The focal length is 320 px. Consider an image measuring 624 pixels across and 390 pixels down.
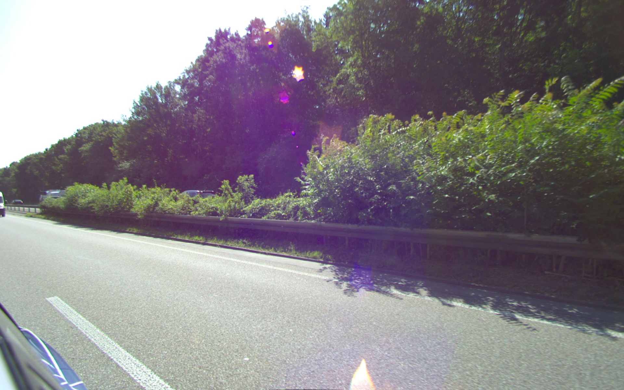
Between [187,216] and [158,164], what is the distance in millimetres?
48881

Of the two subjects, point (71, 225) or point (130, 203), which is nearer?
point (130, 203)

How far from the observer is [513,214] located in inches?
234

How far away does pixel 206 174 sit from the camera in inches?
1777

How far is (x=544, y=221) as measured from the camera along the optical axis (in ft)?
17.3

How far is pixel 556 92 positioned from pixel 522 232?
2.31 meters

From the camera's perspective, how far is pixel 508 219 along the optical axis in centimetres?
580

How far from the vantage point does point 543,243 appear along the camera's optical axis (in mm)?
5130

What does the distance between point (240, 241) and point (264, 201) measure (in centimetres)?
162

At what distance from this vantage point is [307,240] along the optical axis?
924 centimetres

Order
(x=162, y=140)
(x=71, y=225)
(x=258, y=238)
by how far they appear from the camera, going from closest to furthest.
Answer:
(x=258, y=238) → (x=71, y=225) → (x=162, y=140)

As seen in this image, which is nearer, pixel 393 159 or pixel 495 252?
pixel 495 252

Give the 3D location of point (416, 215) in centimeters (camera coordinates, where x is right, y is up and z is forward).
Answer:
(205, -40, 609)

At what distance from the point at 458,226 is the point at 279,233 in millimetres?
5421

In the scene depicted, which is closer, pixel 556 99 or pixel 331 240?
pixel 556 99

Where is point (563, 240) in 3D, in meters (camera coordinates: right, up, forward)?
(3.88, -0.68, 4.91)

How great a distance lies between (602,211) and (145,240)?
40.7ft

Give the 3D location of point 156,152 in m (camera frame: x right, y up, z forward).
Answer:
(-21.15, 5.67, 45.63)

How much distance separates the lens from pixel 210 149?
46.8m

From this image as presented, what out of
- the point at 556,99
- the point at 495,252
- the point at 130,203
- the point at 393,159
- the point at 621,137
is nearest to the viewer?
the point at 621,137

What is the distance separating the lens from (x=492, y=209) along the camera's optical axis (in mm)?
5562

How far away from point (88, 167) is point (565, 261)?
90246mm

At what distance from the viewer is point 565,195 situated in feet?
15.6
